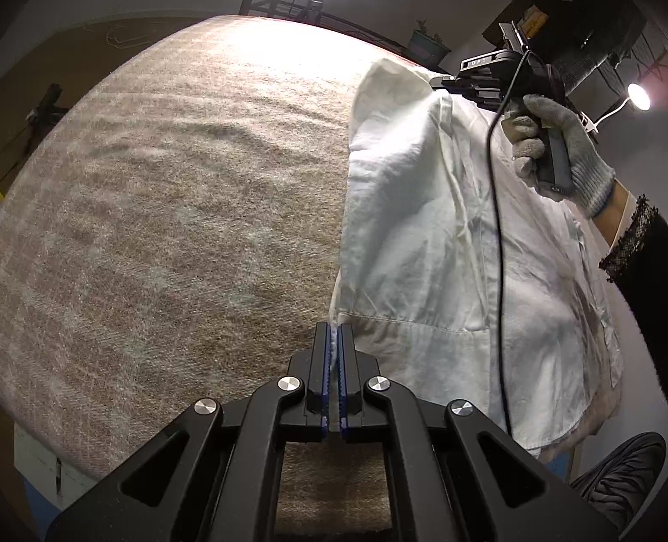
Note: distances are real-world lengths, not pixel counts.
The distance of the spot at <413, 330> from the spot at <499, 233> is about 151mm.
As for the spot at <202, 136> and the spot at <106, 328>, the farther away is the spot at <202, 136>.
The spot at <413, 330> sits 151mm from the camera.
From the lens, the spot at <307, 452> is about 111mm away.
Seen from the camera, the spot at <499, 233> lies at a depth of 223mm.
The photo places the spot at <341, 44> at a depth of 311mm.
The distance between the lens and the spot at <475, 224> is 214mm.
